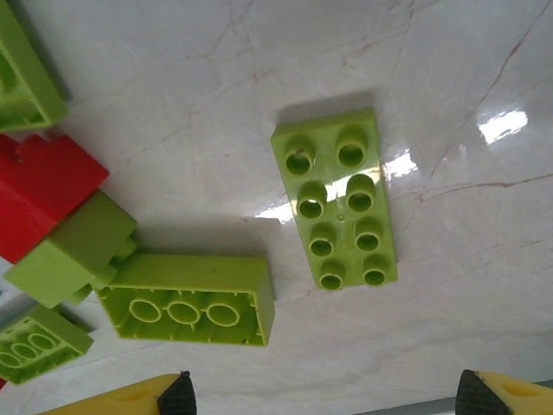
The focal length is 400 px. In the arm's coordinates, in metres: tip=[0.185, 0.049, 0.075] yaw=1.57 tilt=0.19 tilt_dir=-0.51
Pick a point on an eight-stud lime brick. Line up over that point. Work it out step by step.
Eight-stud lime brick: at (334, 198)
Going straight down, the gripper lands at: (338, 245)
Gap right in the picture ~ -0.002 m
Gap up in the picture ~ 0.019 m
Picture right, in the arm's axes = (cos(yaw), sin(yaw)) = (cos(1.57), sin(1.57)) = (0.001, 1.000)
Picture up, in the arm's axes = (-sin(yaw), cos(yaw)) = (-1.000, 0.001)
Move = gap right * picture right + gap up * picture up = -0.002 * (0.001, 1.000) + 0.019 * (-1.000, 0.001) = (-0.019, -0.002) m
Target = tip + move = (0.185, 0.049) + (-0.019, -0.002) = (0.166, 0.047) m
Distance to move = sqrt((-0.019)**2 + (-0.002)**2) = 0.019 m
Already lined up (within 0.02 m)? 0.019 < 0.02, so yes
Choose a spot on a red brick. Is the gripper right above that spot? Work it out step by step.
Red brick: at (40, 192)
Going straight down, the gripper lands at: (338, 245)
Gap right in the picture ~ -0.091 m
Gap up in the picture ~ 0.027 m
Picture right, in the arm's axes = (cos(yaw), sin(yaw)) = (cos(1.57), sin(1.57)) = (0.001, 1.000)
Picture up, in the arm's axes = (-sin(yaw), cos(yaw)) = (-1.000, 0.001)
Move = gap right * picture right + gap up * picture up = -0.091 * (0.001, 1.000) + 0.027 * (-1.000, 0.001) = (-0.027, -0.091) m
Target = tip + move = (0.185, 0.049) + (-0.027, -0.091) = (0.158, -0.042) m
Distance to move = sqrt((-0.027)**2 + (-0.091)**2) = 0.095 m
Lined up (within 0.02 m)? 0.095 >= 0.02, so no
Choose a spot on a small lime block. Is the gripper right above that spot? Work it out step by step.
Small lime block: at (73, 249)
Going straight down, the gripper lands at: (338, 245)
Gap right in the picture ~ -0.088 m
Gap up in the picture ~ 0.006 m
Picture right, in the arm's axes = (cos(yaw), sin(yaw)) = (cos(1.57), sin(1.57)) = (0.001, 1.000)
Picture up, in the arm's axes = (-sin(yaw), cos(yaw)) = (-1.000, 0.001)
Move = gap right * picture right + gap up * picture up = -0.088 * (0.001, 1.000) + 0.006 * (-1.000, 0.001) = (-0.006, -0.088) m
Target = tip + move = (0.185, 0.049) + (-0.006, -0.088) = (0.179, -0.039) m
Distance to move = sqrt((-0.006)**2 + (-0.088)**2) = 0.088 m
Lined up (within 0.02 m)? 0.088 >= 0.02, so no
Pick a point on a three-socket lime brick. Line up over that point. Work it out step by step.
Three-socket lime brick: at (187, 301)
Going straight down, the gripper lands at: (338, 245)
Gap right in the picture ~ -0.057 m
Gap up in the picture ~ -0.022 m
Picture right, in the arm's axes = (cos(yaw), sin(yaw)) = (cos(1.57), sin(1.57)) = (0.001, 1.000)
Picture up, in the arm's axes = (-sin(yaw), cos(yaw)) = (-1.000, 0.001)
Move = gap right * picture right + gap up * picture up = -0.057 * (0.001, 1.000) + (-0.022) * (-1.000, 0.001) = (0.022, -0.057) m
Target = tip + move = (0.185, 0.049) + (0.022, -0.057) = (0.207, -0.008) m
Distance to move = sqrt(0.022**2 + (-0.057)**2) = 0.061 m
Already lined up (within 0.02 m)? 0.061 >= 0.02, so no
